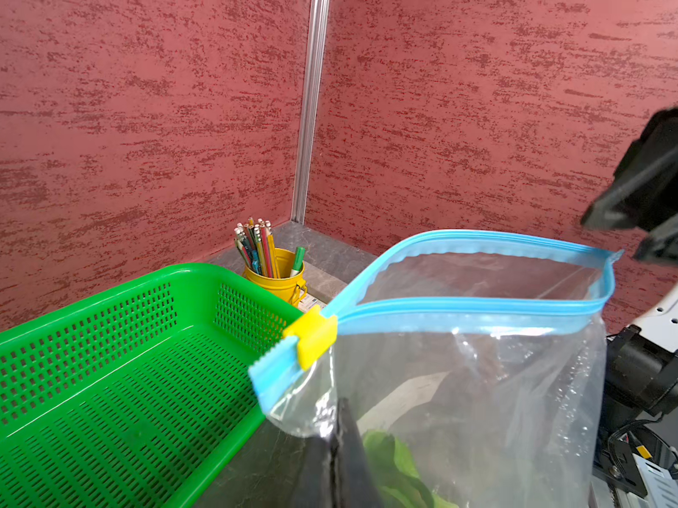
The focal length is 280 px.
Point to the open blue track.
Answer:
[471, 303]

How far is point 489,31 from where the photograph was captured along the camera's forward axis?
609mm

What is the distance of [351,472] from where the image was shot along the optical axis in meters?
0.066

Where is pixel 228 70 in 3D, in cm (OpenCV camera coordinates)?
(-22.1, -34.3, 56.4)

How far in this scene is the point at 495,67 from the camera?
24.56 inches

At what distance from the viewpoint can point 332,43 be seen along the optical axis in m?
0.756

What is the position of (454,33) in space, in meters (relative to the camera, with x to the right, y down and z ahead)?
(0.256, -0.460, 0.636)

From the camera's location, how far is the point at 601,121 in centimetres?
57.7

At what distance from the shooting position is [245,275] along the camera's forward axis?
449 millimetres

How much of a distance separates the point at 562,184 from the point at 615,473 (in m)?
0.502

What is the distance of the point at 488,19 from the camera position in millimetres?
603

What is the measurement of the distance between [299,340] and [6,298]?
53.6 cm

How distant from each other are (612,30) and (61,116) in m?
0.908

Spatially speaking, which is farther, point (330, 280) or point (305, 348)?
point (330, 280)

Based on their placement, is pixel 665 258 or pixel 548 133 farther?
pixel 548 133

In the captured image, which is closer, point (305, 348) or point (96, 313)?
point (305, 348)

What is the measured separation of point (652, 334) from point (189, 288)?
645 millimetres

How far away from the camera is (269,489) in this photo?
0.303 meters
